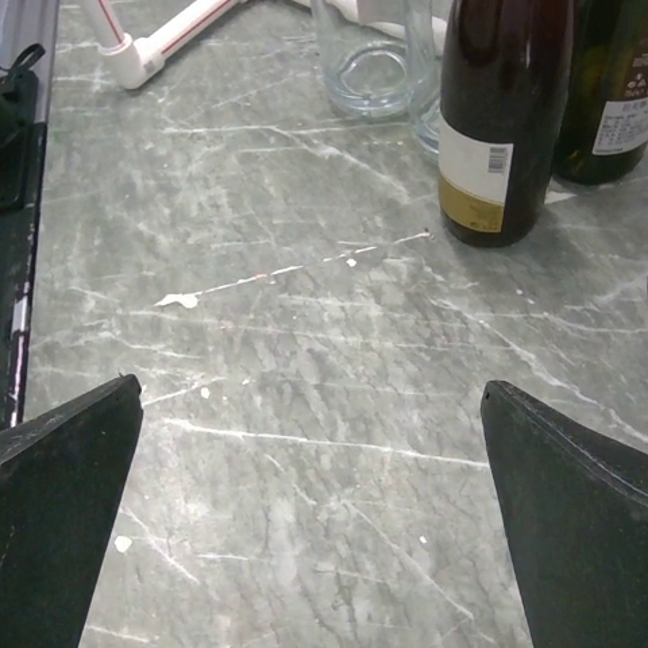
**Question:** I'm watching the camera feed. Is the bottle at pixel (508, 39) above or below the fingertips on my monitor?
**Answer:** Above.

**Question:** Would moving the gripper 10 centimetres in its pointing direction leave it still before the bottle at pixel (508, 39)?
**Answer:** Yes.

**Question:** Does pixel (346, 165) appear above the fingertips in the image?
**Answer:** Yes.

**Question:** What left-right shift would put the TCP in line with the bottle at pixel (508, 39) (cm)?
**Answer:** right 9.5

